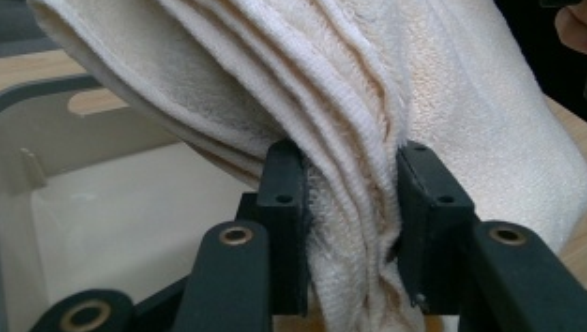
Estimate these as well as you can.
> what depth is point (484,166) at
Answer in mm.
118 millimetres
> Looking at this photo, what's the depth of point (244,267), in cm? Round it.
6 centimetres
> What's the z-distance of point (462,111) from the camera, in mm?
116 millimetres
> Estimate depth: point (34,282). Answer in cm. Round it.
27 centimetres
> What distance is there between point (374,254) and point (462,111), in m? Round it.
0.05 metres
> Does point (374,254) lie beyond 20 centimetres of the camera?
nope
